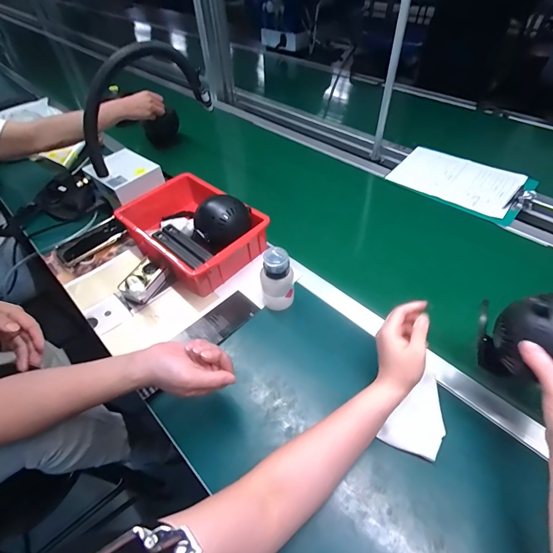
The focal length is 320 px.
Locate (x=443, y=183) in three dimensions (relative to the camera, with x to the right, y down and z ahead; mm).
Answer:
(428, -239, 831)

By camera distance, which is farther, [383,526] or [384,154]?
[384,154]

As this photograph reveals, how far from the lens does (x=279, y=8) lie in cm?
129.0

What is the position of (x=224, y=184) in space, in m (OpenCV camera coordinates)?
(-0.236, -0.418, 1.473)

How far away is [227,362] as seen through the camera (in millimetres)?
423

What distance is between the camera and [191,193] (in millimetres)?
801

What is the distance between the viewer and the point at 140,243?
735 mm

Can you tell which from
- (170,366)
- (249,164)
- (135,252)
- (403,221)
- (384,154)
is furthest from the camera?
(249,164)

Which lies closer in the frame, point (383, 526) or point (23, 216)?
point (383, 526)

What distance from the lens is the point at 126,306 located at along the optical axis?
626mm

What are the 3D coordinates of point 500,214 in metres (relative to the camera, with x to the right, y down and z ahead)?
(0.519, -0.144, 0.753)

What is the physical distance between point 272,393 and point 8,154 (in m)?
0.753

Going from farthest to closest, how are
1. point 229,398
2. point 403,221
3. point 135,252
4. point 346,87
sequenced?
point 346,87
point 403,221
point 135,252
point 229,398

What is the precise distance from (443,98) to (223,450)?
3.970ft

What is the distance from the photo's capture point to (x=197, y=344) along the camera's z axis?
17.31 inches

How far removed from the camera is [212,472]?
450mm

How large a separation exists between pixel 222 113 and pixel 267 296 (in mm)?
827

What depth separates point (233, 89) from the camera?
1.236 meters

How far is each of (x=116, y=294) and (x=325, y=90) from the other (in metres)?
1.642

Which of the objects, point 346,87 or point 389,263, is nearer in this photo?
point 389,263

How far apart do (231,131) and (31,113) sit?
63.9cm

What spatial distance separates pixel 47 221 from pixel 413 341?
81.5 centimetres

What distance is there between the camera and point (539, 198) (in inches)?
30.43
